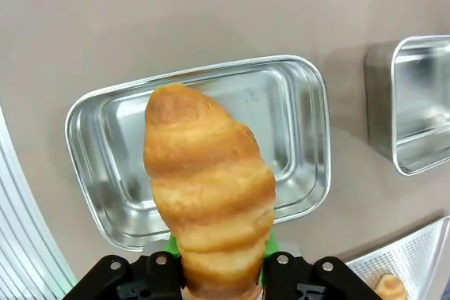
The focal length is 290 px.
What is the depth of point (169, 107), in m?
0.104
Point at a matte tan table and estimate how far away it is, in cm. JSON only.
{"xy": [165, 3], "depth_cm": 21.2}
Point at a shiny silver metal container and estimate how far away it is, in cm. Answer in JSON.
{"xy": [119, 186], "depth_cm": 24.3}
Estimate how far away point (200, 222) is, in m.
0.100
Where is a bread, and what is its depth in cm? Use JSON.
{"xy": [204, 200], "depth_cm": 10.0}
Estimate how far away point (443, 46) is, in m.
0.248
